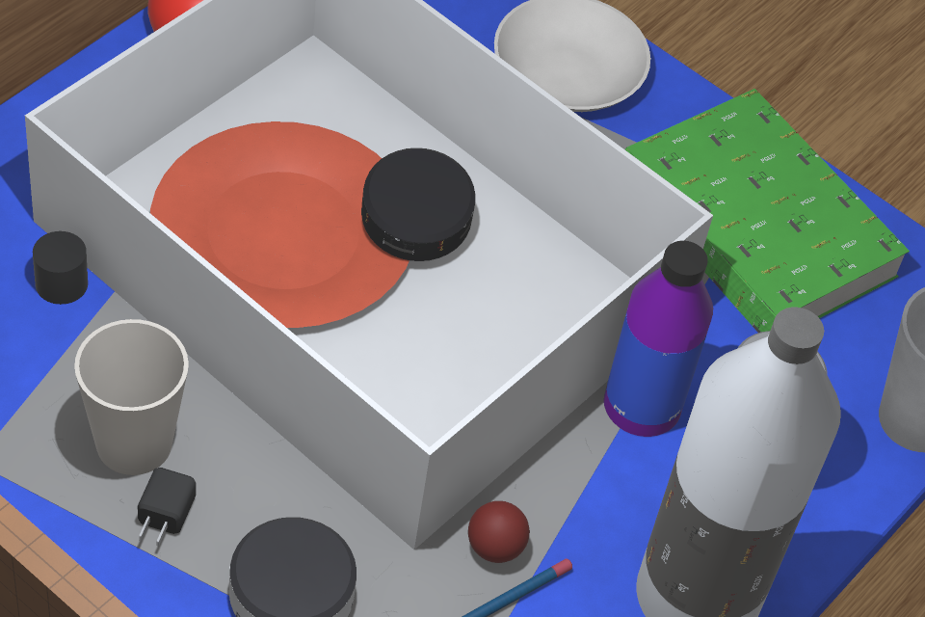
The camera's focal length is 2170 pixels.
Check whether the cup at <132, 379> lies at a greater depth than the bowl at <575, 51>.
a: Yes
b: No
b
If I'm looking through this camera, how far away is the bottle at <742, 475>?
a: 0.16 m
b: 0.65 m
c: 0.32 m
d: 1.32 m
d
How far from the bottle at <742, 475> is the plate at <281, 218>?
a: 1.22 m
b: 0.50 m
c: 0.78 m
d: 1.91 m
b
